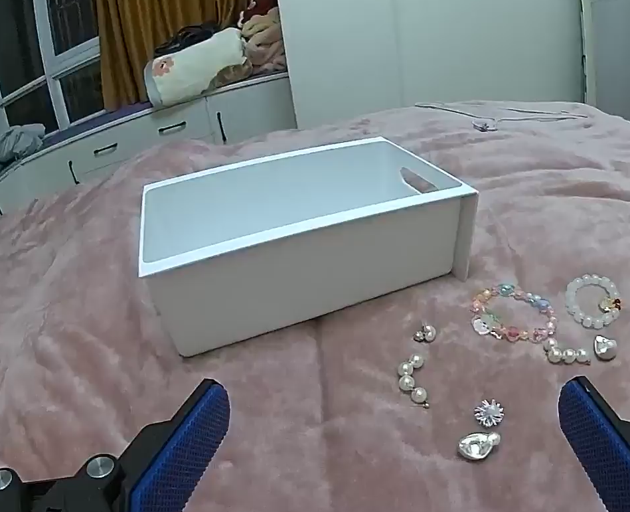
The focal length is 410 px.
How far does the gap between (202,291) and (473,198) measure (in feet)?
0.793

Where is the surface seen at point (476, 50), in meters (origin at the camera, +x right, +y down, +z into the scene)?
(0.567, -0.775, 1.288)

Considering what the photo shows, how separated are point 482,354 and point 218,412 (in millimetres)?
253

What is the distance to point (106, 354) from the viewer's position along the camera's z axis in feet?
1.122

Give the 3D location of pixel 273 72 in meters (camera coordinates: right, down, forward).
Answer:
(-0.200, -0.768, 1.594)

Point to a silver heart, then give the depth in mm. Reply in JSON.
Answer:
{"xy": [477, 445], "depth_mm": 232}

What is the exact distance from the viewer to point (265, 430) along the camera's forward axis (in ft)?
0.878

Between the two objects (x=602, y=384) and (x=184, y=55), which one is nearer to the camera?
(x=602, y=384)

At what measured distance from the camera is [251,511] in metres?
0.217

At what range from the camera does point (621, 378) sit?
239 mm

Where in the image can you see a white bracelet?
(592, 302)

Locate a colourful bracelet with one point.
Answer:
(514, 315)

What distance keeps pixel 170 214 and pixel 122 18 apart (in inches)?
78.20

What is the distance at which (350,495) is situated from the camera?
0.729 feet

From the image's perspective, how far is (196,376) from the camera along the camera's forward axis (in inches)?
12.34

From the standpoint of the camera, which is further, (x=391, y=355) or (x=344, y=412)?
(x=391, y=355)

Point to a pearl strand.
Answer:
[411,375]

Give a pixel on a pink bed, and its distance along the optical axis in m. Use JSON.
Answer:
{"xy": [585, 222], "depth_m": 0.400}

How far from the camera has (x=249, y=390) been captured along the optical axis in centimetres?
29.9

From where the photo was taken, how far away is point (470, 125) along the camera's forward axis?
0.696 meters

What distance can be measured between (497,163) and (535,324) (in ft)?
1.106

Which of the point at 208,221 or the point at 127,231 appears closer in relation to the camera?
the point at 208,221

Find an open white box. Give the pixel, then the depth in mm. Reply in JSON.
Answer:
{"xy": [280, 236], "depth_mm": 295}
